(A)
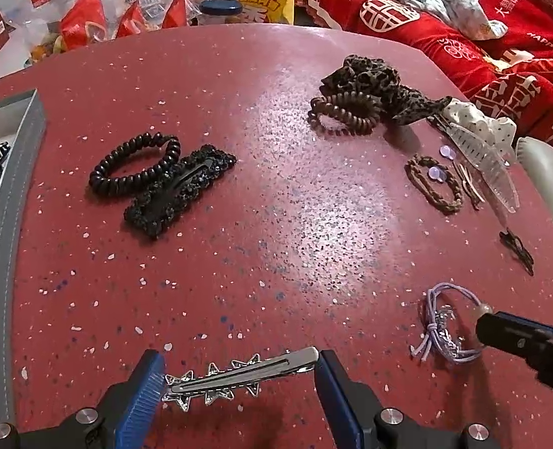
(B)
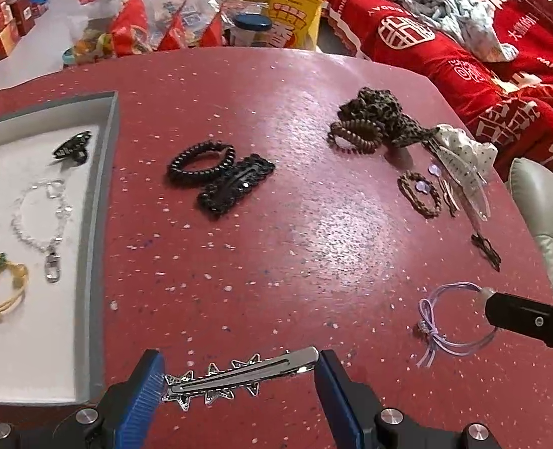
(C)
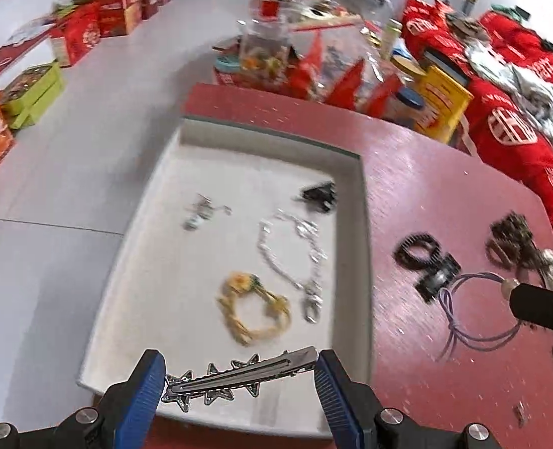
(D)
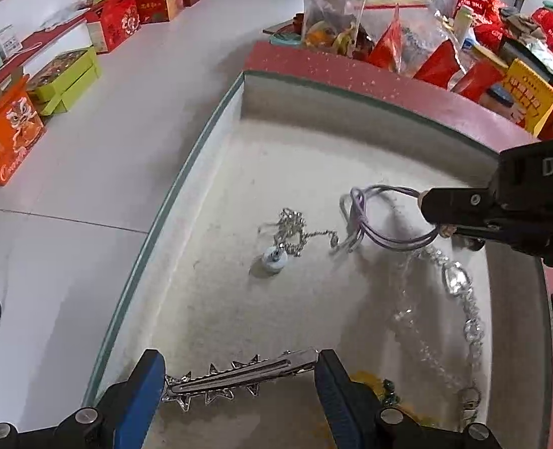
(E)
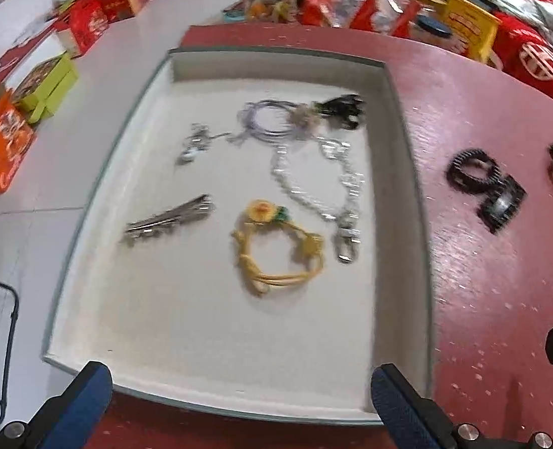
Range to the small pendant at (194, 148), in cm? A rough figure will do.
23 centimetres
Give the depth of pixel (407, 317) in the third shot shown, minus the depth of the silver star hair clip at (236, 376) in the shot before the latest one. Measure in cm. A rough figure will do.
17 centimetres
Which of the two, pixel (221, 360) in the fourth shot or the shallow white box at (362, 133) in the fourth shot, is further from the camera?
The shallow white box at (362, 133) in the fourth shot
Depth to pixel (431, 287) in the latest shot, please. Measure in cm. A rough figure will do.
15 centimetres
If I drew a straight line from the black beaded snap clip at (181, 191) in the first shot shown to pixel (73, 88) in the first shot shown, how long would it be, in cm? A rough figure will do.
20 centimetres
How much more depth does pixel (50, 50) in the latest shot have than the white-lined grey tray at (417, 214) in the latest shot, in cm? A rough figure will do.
106 centimetres
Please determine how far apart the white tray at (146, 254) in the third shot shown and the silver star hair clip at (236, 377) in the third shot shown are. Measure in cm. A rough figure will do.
18 centimetres
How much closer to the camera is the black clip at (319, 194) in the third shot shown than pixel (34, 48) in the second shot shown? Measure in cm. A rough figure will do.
107 centimetres
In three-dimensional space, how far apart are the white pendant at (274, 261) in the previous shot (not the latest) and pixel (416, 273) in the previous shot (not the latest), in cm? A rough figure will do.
8 centimetres
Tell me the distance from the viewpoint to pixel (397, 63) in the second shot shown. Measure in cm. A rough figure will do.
120 centimetres
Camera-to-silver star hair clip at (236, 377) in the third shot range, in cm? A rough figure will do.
11 centimetres
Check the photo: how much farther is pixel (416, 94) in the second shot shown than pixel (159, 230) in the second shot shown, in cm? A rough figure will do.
23 centimetres
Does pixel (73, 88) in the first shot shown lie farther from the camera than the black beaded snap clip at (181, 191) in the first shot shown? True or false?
True
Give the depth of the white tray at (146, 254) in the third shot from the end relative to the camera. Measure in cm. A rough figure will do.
26 centimetres
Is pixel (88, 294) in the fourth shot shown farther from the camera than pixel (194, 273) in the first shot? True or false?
True
